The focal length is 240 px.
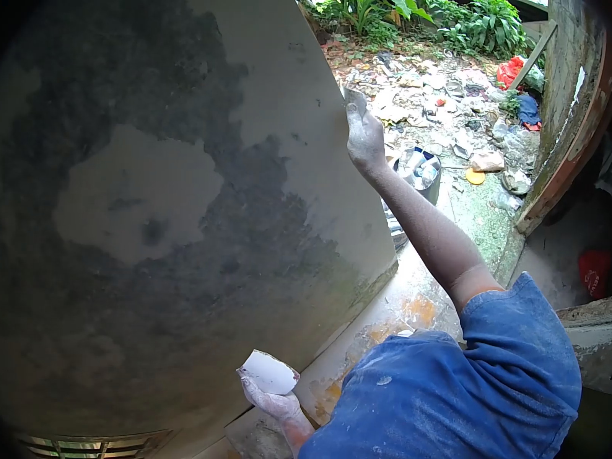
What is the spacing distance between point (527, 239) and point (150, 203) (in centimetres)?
190.2

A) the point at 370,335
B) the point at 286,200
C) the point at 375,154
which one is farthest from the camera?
the point at 370,335

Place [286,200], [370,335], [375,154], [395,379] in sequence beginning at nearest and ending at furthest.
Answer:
[395,379] → [375,154] → [286,200] → [370,335]

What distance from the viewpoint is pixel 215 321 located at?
45.2 centimetres

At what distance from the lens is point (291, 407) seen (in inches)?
12.80

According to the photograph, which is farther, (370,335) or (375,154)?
(370,335)

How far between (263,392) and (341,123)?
48.5 centimetres

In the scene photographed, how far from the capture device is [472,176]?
1435mm

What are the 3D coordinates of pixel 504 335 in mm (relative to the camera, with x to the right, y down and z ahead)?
(189, 99, 146)

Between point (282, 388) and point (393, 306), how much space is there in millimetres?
1202

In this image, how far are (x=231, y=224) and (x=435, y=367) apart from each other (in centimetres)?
34.1

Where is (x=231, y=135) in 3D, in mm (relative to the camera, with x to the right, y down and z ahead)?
(-93, -118, 268)

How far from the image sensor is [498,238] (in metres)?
1.194

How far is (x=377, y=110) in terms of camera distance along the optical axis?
1.984 meters

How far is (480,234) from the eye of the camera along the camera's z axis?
4.149 ft

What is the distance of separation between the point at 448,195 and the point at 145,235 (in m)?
1.746

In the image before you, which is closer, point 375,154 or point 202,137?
point 202,137

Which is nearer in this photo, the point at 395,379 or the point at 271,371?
the point at 395,379

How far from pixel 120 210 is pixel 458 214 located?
1.747m

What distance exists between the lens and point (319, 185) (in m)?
0.437

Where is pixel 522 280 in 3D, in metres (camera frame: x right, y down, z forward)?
(0.251, 0.056, 0.181)

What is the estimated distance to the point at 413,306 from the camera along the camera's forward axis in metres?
1.299

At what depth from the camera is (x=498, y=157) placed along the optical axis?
1.327m
